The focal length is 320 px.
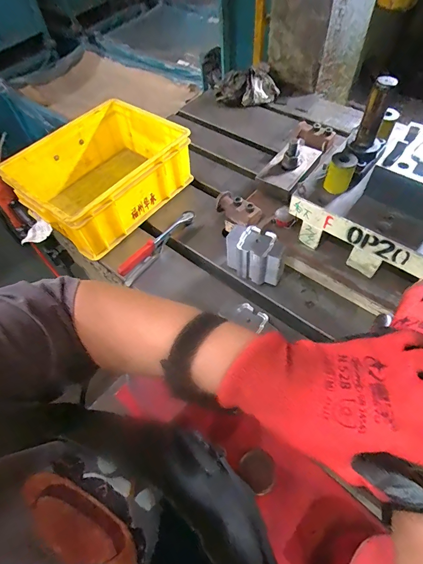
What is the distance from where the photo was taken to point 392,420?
0.18 m

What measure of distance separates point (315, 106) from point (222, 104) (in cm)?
28.1

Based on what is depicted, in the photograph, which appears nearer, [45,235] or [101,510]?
[101,510]

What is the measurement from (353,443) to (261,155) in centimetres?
79.2

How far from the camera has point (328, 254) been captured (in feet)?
1.98

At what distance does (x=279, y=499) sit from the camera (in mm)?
500

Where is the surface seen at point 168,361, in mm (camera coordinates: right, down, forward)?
(-33, 61, 247)

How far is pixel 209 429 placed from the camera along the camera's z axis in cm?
56.3

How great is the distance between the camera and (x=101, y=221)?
645 mm

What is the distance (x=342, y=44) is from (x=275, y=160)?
2.143ft

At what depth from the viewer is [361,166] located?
576 mm

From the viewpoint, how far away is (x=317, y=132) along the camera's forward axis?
0.80 meters

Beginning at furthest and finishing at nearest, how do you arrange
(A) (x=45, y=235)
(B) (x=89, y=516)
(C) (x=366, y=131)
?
1. (A) (x=45, y=235)
2. (C) (x=366, y=131)
3. (B) (x=89, y=516)

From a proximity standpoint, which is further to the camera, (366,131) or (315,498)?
(366,131)

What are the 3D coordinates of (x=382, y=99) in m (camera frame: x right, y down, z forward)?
(0.271, -0.290, 0.518)

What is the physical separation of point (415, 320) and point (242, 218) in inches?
15.47

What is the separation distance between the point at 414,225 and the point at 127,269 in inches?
19.97

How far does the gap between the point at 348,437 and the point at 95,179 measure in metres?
0.86

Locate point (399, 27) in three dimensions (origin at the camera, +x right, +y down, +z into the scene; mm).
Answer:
(1021, -1383, 1782)

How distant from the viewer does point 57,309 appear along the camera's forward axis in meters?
0.28

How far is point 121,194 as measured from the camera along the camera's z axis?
0.64m

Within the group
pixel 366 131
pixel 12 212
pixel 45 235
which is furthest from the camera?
pixel 12 212
